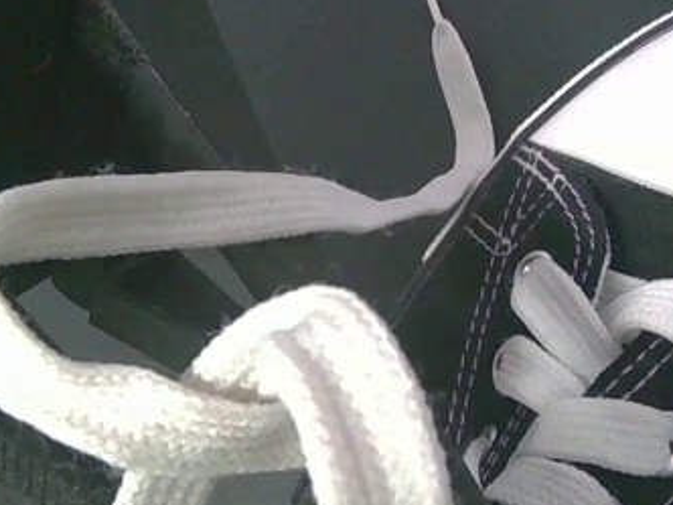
(1) Point column 301, row 65 is how far from the camera, in inches? Reply in plain English.
Solution: The range from the camera to point column 301, row 65 is 9.8 inches.
(2) Point column 187, row 347 is how far from the camera, in inches? Reply in plain English.
Solution: The range from the camera to point column 187, row 347 is 5.4 inches.
(3) Point column 177, row 323 is how far from the camera, in inches? Reply in plain English.
Solution: The range from the camera to point column 177, row 323 is 5.5 inches.
(4) Point column 136, row 181 is how far from the camera, in inches? Reply in plain English.
Solution: The range from the camera to point column 136, row 181 is 3.8 inches.
(5) Point column 347, row 88 is how far from the camera, in inches? Reply in plain English.
Solution: The range from the camera to point column 347, row 88 is 9.3 inches.
(6) Point column 627, row 449 is how far from the camera, in inches? Reply in plain English.
Solution: The range from the camera to point column 627, row 449 is 4.5 inches.
(7) How far is point column 347, row 88 from point column 627, row 449, in inches? Reply in plain English.
Solution: Going straight from point column 347, row 88 to point column 627, row 449 covers 5.8 inches.
(8) How far is point column 524, row 211 from me, looking through this camera, in inches? Reply in plain English.
Solution: Point column 524, row 211 has a depth from the camera of 6.1 inches.
